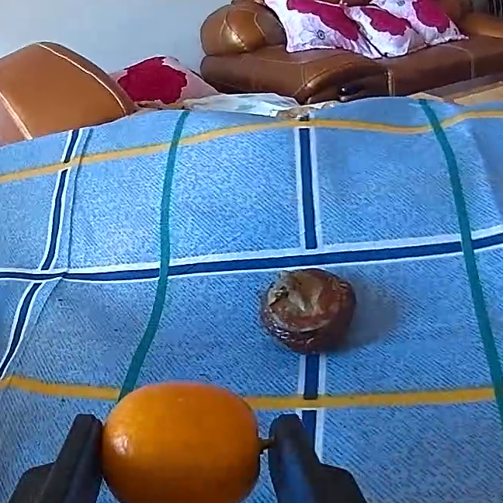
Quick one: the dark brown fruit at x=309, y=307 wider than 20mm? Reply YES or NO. YES
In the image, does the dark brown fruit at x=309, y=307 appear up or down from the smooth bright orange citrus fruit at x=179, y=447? up
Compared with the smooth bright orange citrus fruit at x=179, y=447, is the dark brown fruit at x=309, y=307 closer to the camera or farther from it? farther
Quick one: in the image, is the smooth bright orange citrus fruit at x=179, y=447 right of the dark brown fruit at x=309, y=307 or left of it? left
